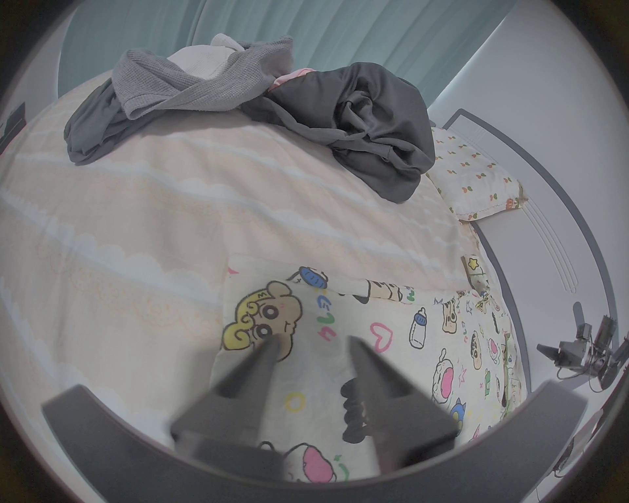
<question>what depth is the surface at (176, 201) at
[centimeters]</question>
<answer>Its depth is about 10.1 cm.</answer>
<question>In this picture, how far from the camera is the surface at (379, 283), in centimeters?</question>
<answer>The depth is 13.3 cm.</answer>
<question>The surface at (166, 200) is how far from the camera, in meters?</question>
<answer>Its depth is about 0.098 m.</answer>
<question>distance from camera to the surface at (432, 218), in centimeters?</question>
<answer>It's roughly 31.6 cm from the lens.</answer>
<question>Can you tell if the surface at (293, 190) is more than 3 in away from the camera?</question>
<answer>yep</answer>
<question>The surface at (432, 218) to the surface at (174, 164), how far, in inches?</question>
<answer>That's roughly 17.0 in.</answer>
